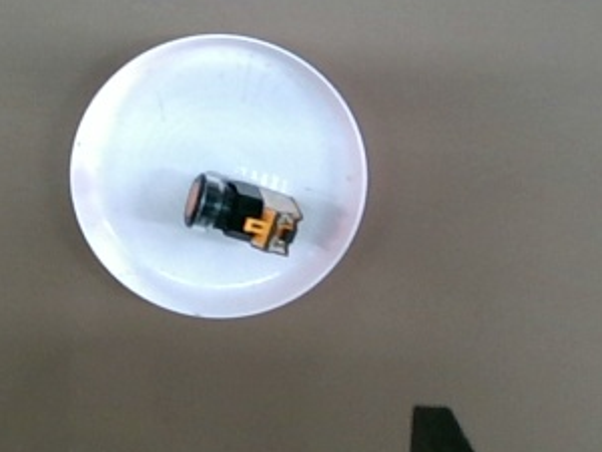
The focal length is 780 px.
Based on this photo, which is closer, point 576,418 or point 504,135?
point 504,135

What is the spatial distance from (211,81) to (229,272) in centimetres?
12.8

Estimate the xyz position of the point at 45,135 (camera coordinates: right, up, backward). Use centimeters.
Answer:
(-16.4, 5.8, -48.5)

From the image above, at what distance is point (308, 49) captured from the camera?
478mm

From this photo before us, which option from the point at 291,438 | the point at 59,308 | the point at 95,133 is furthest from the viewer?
the point at 291,438

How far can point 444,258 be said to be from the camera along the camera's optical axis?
53.4 cm

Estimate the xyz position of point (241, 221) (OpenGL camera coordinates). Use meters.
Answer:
(-0.036, 0.003, -0.473)

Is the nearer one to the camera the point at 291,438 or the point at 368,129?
the point at 368,129

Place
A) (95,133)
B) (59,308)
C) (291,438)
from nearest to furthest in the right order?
1. (95,133)
2. (59,308)
3. (291,438)

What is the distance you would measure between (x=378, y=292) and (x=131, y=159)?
0.618 ft

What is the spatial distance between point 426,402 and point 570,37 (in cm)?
26.8

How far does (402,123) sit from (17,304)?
28.5 centimetres

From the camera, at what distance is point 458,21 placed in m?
0.479

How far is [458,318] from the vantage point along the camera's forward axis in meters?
0.550

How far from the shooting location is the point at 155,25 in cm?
46.6

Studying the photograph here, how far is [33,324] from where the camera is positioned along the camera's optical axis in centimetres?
53.0

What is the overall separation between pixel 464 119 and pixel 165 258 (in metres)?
0.214

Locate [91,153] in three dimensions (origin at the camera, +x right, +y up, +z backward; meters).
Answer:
(-0.133, 0.046, -0.482)

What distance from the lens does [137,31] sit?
46.7 cm

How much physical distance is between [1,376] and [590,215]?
41.7 centimetres

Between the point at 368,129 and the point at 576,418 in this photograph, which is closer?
the point at 368,129

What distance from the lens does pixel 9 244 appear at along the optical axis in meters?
0.508

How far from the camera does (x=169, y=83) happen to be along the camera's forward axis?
476 mm
